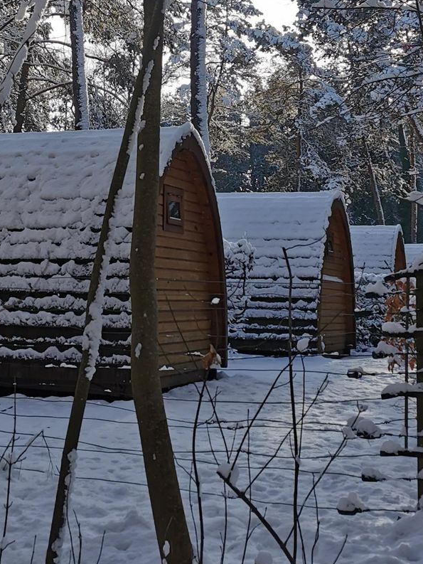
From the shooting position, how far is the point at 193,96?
16.3 meters

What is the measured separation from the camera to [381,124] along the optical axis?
655 inches

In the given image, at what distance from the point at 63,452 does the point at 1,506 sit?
7.22 feet

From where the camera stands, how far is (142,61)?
3494mm

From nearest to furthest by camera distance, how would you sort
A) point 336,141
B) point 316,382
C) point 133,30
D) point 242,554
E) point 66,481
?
1. point 66,481
2. point 242,554
3. point 316,382
4. point 133,30
5. point 336,141

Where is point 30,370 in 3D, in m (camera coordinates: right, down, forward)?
(-1.93, 0.93, 9.44)

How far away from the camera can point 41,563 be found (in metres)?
4.78

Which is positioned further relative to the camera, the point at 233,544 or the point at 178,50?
the point at 178,50

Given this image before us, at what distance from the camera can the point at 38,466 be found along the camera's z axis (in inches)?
251

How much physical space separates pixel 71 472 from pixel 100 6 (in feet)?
54.9

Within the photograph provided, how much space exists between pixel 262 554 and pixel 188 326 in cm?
745

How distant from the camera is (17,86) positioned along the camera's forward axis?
2022cm

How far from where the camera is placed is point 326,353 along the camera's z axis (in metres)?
16.5

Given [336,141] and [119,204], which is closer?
[119,204]

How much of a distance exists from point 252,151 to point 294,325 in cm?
3093

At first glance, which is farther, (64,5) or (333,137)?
(333,137)

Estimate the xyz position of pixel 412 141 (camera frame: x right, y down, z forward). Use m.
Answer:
(3.70, -2.62, 16.50)

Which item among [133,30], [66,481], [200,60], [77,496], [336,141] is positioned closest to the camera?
[66,481]

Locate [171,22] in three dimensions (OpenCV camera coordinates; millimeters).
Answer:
(-888, -5960, 19630)

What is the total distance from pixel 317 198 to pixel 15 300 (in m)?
7.67

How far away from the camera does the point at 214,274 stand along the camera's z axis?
1230 centimetres

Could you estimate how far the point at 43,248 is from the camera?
31.0 feet

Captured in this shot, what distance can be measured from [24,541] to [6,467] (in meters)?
0.56
